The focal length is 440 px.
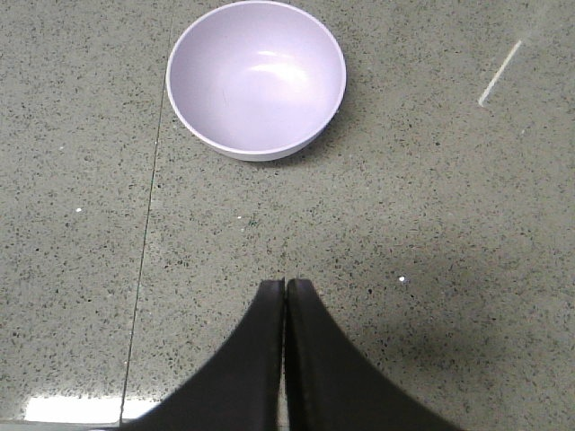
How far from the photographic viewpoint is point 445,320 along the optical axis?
0.329 metres

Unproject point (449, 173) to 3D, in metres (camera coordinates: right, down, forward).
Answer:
(0.133, -0.023, 0.368)

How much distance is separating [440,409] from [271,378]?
11.18 inches

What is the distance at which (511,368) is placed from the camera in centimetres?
31.8

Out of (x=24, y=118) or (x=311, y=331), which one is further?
(x=24, y=118)

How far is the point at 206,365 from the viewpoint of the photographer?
0.251 feet

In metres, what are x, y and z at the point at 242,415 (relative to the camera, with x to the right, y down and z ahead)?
(-0.006, 0.029, 0.061)

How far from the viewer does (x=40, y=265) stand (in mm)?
341

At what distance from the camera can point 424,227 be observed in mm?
352

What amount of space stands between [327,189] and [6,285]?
25.4 cm

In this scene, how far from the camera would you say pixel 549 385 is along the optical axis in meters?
0.314

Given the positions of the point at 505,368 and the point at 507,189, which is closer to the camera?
the point at 505,368

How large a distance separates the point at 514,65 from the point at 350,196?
197 mm

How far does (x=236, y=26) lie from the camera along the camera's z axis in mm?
363

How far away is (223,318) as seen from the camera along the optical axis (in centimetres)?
32.8

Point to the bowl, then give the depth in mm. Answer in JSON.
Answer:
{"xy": [256, 80], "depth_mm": 382}

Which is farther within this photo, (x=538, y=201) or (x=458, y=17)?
(x=458, y=17)

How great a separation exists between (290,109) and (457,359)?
23.1 cm
